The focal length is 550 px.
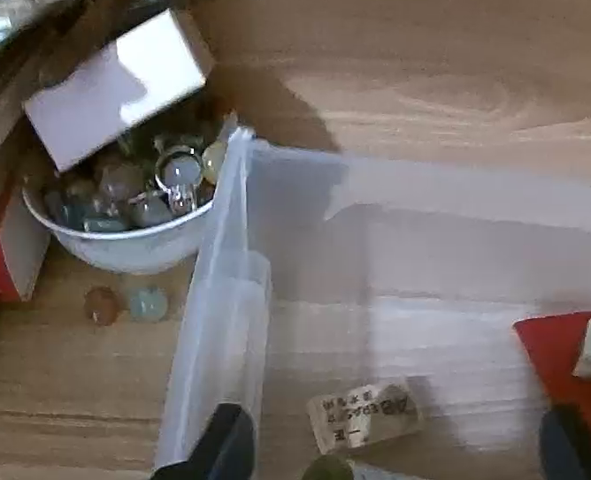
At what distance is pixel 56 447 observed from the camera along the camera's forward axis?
0.19m

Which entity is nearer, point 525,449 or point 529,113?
point 525,449

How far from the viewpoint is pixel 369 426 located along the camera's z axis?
0.619ft

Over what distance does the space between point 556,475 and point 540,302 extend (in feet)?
0.59

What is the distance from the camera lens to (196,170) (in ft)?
0.74

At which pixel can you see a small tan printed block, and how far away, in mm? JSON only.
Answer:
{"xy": [368, 424], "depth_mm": 189}

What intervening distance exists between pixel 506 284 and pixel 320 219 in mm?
98

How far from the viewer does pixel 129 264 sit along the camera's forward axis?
22.6cm

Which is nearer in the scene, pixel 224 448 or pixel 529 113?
pixel 224 448

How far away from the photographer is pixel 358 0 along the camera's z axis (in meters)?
0.26

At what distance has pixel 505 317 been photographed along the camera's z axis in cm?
24.8

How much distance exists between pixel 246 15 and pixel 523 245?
6.91 inches

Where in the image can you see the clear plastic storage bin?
(257, 163)

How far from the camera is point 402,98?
0.29 meters

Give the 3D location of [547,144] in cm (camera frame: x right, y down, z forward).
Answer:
(15.8, -6.3, 31.5)

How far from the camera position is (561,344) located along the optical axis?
0.750 feet

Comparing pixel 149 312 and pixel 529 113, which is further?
pixel 529 113

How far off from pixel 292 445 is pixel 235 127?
0.463ft

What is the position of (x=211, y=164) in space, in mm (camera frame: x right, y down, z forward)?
(-36, -32, 229)
